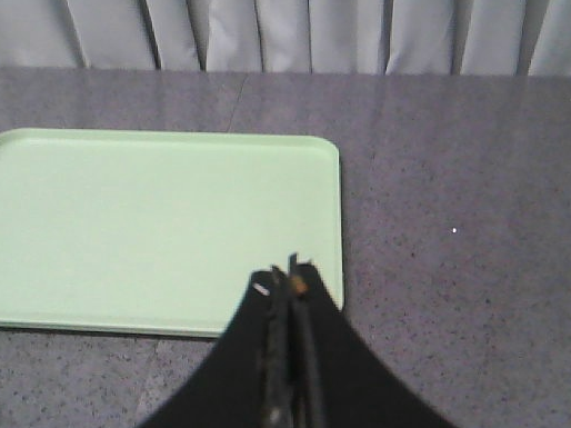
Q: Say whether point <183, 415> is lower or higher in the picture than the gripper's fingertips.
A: In the picture, point <183, 415> appears lower than the gripper's fingertips.
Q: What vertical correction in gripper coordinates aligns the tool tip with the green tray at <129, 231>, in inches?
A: The gripper's vertical error to the green tray at <129, 231>, expressed in its own frame, is 6.0 inches down.
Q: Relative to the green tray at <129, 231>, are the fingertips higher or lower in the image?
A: In the image, the fingertips appear lower than the green tray at <129, 231>.
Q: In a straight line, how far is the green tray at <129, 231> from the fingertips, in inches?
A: The green tray at <129, 231> is located 15.0 inches from the end effector's fingertips.
